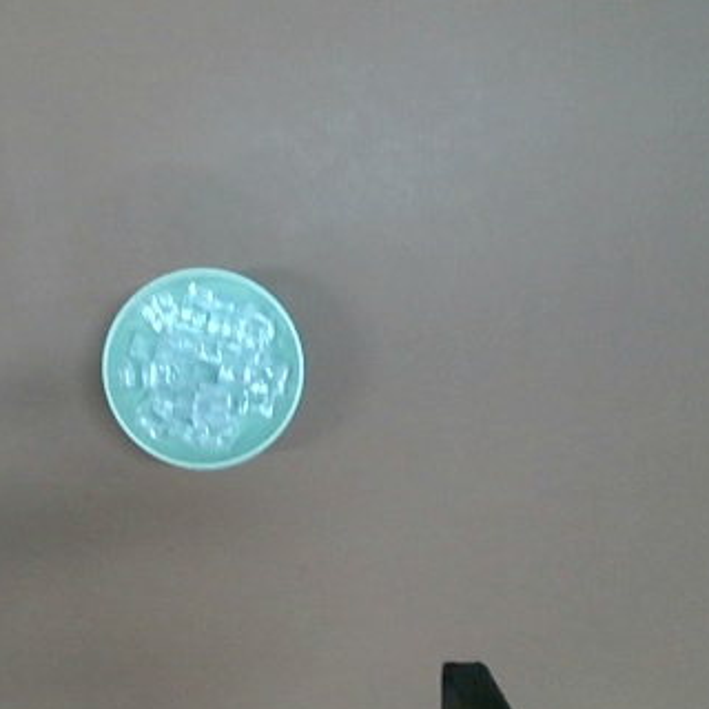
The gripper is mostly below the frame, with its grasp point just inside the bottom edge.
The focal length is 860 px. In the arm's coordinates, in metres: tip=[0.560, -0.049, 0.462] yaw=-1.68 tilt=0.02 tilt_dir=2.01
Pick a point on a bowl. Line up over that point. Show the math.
Bowl: at (204, 366)
Going straight down, the gripper lands at: (234, 377)
Offset right in the picture ≈ -0.020 m
Offset up in the picture ≈ 0.008 m
Picture right, in the arm's axes = (cos(yaw), sin(yaw)) = (cos(-1.68), sin(-1.68)) = (-0.109, -0.994)
Picture up, in the arm's axes = (-sin(yaw), cos(yaw)) = (0.994, -0.109)
Move = offset right × picture right + offset up × picture up = -0.020 × (-0.109, -0.994) + 0.008 × (0.994, -0.109) = (0.010, 0.019) m
Goal = tip + move = (0.560, -0.049) + (0.010, 0.019) = (0.570, -0.030) m
Distance to move = √(0.010² + 0.019²) = 0.021 m
Lined up before the move (within 0.02 m)? 0.021 ≥ 0.02, so no
